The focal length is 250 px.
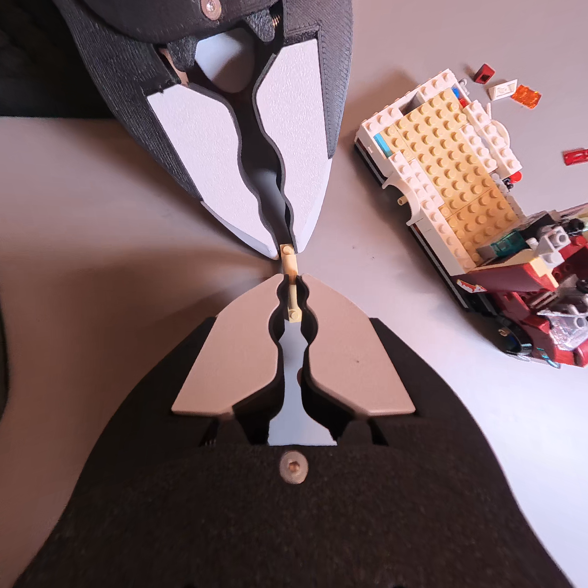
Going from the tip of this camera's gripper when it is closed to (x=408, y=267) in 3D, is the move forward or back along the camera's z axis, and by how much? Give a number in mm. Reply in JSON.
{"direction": "forward", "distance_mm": 19}

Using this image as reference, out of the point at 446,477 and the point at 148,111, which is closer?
the point at 446,477

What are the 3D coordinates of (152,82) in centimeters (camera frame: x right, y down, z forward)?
(-5.0, -7.5, 8.7)

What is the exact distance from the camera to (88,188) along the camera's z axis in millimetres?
156

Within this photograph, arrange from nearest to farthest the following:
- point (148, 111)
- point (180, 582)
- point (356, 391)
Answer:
point (180, 582)
point (356, 391)
point (148, 111)

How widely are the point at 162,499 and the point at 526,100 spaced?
0.28 metres

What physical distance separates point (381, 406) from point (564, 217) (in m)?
0.15

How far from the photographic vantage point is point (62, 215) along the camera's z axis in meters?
0.15

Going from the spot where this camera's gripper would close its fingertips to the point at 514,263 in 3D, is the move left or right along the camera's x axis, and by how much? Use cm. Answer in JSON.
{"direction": "right", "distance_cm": 10.4}

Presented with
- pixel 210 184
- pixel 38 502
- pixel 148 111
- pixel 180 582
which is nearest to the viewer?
pixel 180 582

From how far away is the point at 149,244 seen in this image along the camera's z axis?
0.516 feet

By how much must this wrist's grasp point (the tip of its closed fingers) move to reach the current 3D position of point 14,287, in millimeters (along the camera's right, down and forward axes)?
(-173, 4, 9)

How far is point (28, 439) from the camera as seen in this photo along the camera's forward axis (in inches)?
5.94

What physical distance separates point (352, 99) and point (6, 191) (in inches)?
8.99

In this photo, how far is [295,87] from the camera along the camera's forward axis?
0.312ft

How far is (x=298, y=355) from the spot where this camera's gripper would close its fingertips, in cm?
5.1

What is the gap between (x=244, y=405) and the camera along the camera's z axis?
6.5 centimetres

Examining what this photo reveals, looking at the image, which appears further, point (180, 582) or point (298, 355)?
point (298, 355)

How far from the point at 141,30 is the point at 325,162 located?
7.6 cm

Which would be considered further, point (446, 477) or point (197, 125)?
point (197, 125)

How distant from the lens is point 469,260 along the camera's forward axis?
0.14m

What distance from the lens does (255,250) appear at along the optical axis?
16.0 centimetres

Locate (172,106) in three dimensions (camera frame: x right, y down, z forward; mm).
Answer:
(-46, -71, 93)

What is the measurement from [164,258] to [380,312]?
14.4 centimetres

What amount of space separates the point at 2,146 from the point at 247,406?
22.7cm

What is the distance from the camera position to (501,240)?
0.437ft

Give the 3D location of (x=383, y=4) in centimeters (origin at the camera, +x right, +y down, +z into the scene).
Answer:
(6.0, -19.5, 16.6)
